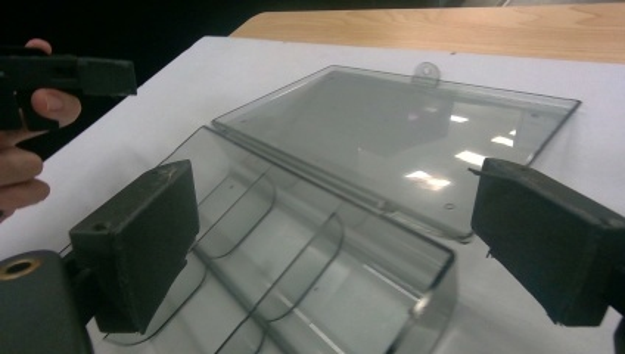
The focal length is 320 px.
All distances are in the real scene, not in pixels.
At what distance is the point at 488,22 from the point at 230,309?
0.31 m

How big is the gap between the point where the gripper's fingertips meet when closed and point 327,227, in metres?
0.07

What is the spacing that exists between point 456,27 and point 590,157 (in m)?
0.20

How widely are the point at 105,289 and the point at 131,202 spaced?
0.02 meters

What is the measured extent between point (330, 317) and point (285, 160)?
0.260 ft

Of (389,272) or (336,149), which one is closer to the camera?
(389,272)

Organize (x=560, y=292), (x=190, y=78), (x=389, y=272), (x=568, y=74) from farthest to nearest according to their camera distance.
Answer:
1. (x=190, y=78)
2. (x=568, y=74)
3. (x=389, y=272)
4. (x=560, y=292)

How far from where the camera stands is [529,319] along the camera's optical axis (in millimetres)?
120

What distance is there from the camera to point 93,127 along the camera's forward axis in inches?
16.86

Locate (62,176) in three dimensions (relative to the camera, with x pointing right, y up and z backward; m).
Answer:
(-0.287, 0.001, -0.366)

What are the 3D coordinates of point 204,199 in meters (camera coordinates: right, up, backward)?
(-0.081, -0.017, -0.240)

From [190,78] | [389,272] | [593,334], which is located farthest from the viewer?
[190,78]

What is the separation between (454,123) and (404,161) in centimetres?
4.0

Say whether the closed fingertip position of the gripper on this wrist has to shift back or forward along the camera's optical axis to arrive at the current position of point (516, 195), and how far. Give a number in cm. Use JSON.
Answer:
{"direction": "back", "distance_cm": 4.2}

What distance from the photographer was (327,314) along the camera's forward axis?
15.0 centimetres

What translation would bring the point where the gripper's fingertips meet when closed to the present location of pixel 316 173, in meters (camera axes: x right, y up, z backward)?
(-0.007, 0.008, -0.038)

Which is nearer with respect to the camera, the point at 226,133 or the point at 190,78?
the point at 226,133

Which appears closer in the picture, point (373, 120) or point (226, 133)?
point (226, 133)

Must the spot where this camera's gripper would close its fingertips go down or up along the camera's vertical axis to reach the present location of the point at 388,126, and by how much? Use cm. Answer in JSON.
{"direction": "up", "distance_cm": 4.1}

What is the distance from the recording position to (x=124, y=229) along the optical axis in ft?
0.21

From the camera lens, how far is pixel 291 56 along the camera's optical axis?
339 mm

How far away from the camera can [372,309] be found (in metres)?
0.14

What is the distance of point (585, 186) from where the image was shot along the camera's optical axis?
0.469ft

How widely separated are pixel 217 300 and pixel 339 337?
0.246 ft

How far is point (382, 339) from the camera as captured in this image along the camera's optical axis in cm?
13.3

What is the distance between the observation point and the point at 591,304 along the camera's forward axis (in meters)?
0.06

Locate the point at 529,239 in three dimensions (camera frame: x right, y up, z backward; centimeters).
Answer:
(4.6, -1.3, -6.7)
